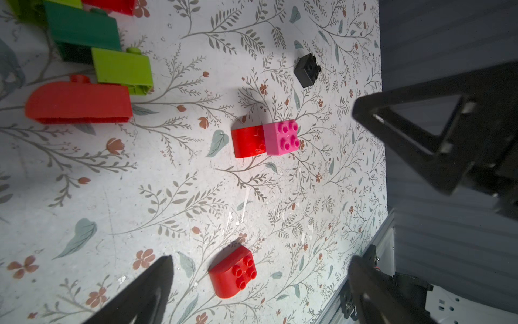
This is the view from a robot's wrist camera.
Operator: In the gripper's own coordinates, how far up or down is the black brick @ 307,70 from its approach axis? Roughly is fine. Say it as you would aloud.
Robot: Up by eight centimetres.
Operator: Tell me the sideways offset of the loose red brick @ 232,272 relative to the end effector. Roughly is fine. Say it as you would aloud.
Robot: Left by three centimetres.
Operator: Left or right: where is the black brick @ 307,70 relative to the jaws?
Robot: Right.
Operator: How much up-down offset separates the loose red brick @ 232,272 from the TCP's approach line in the tool frame? Roughly is fine. Say it as you would aloud.
Robot: Down by ten centimetres.
Operator: how far forward along the gripper's axis is the loose red brick @ 232,272 relative to the finger tips
Roughly is fine. Say it as you would aloud.
Robot: Six centimetres.
